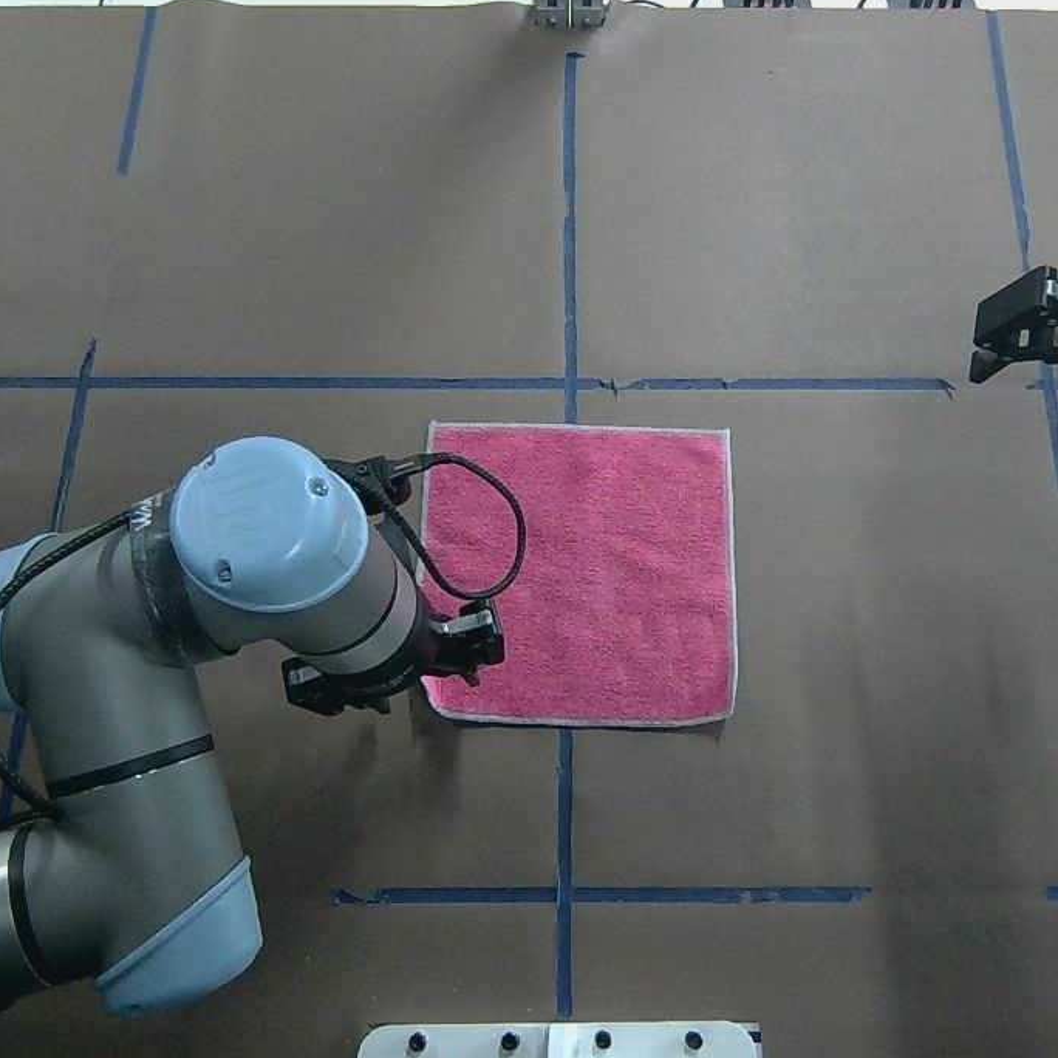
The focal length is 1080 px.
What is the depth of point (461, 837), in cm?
76.7
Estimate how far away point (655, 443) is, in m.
0.877
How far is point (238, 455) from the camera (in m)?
0.479
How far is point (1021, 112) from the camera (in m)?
0.994
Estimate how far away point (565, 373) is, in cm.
90.1
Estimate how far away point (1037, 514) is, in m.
0.859
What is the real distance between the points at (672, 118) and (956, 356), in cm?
33.9
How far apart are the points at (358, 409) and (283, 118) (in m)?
0.305
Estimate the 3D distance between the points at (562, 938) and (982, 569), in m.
0.422
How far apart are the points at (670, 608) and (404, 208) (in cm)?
43.1
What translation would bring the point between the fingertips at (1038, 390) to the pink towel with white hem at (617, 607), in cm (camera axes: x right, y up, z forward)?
-27.1, -15.2, 12.4
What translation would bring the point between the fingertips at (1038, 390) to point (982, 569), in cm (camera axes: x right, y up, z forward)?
1.5, -12.4, 14.2
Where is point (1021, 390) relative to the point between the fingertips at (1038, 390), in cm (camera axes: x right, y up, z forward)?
6.5, 2.2, 19.3
